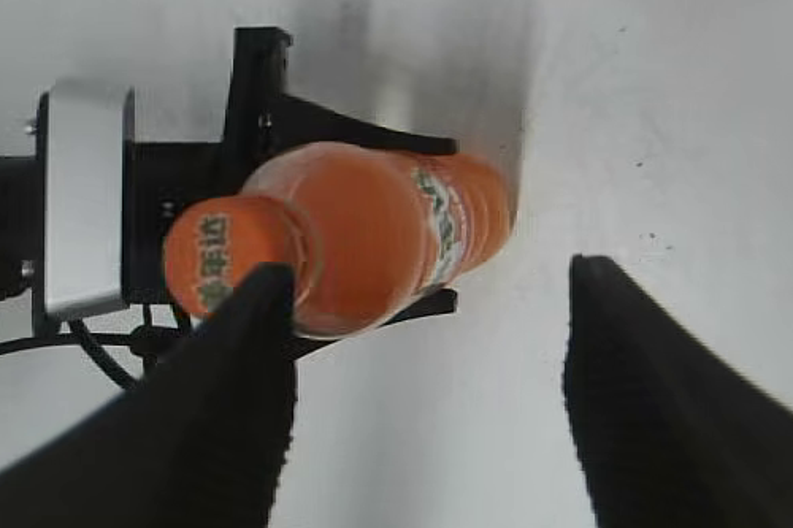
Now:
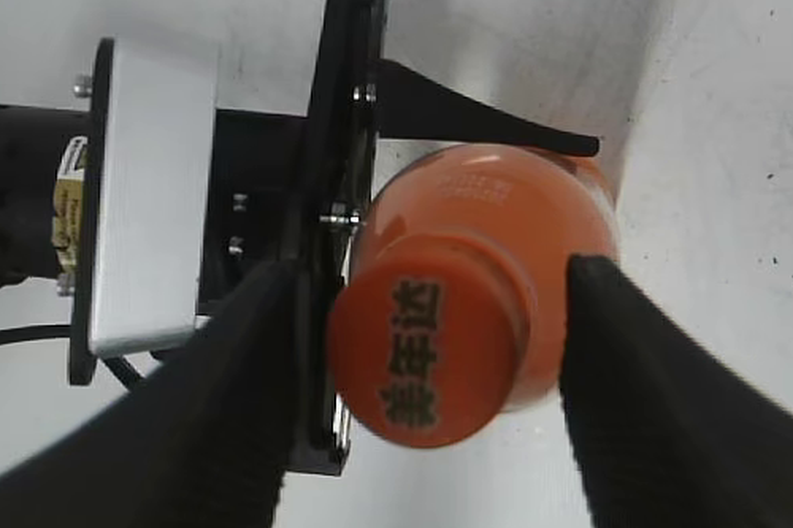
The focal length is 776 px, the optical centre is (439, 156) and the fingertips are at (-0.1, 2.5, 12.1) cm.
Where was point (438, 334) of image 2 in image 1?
[226, 248]
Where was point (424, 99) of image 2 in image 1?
[307, 120]
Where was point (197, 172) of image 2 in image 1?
[112, 180]
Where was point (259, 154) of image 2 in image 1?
[180, 174]
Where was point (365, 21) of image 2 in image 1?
[267, 65]
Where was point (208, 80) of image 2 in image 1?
[116, 112]
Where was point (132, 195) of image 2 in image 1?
[67, 200]
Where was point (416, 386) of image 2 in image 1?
[216, 282]
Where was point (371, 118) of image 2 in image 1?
[271, 138]
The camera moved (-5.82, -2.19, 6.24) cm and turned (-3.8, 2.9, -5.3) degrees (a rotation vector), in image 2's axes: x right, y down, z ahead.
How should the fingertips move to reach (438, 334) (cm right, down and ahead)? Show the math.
In image 1: (226, 248)
Lens distortion: small
Corrected for the turn = (226, 248) rotated by (3.8, -2.9, 5.3) degrees = (179, 175)
Parallax in x = 179 - 438 = -259 px
Pixels from centre = 179 - 439 = -260 px
Depth = (focal length * move right - pixels from centre * move ahead) / parallax = (776 * (-5.82) - (-260) * 6.24) / (-259) = (-4516.32 - (-1622.4)) / (-259) = -2893.92 / (-259) = 11.2 cm
Right of the camera = (x - centre x) * depth / focal length = (438 - 439) * 11.2 / 776 = 0.0 cm
Down from the camera = (y - centre y) * depth / focal length = (334 - 156) * 11.2 / 776 = 2.6 cm
From the fingertips = (right, down, depth) - fingertips = (0.0, 2.6, 11.2) - (-0.1, 2.5, 12.1) = (0.1, 0.1, -0.9) cm
Is that point where the fingertips would close? yes
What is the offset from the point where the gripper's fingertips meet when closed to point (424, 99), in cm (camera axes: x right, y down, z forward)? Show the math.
In image 1: (307, 120)
Lens distortion: small
Corrected for the turn = (307, 120) rotated by (3.8, -2.9, 5.3) degrees = (272, 54)
Parallax in x = 272 - 424 = -152 px
Pixels from centre = 272 - 439 = -167 px
Depth = (focal length * move right - pixels from centre * move ahead) / parallax = (776 * (-5.82) - (-167) * 6.24) / (-152) = (-4516.32 - (-1042.08)) / (-152) = -3474.24 / (-152) = 22.9 cm
Right of the camera = (x - centre x) * depth / focal length = (424 - 439) * 22.9 / 776 = -0.4 cm
Down from the camera = (y - centre y) * depth / focal length = (99 - 156) * 22.9 / 776 = -1.7 cm
From the fingertips = (right, down, depth) - fingertips = (-0.4, -1.7, 22.9) - (-0.1, 2.5, 12.1) = (-0.3, -4.2, 10.8) cm
Is that point where the fingertips would close? no
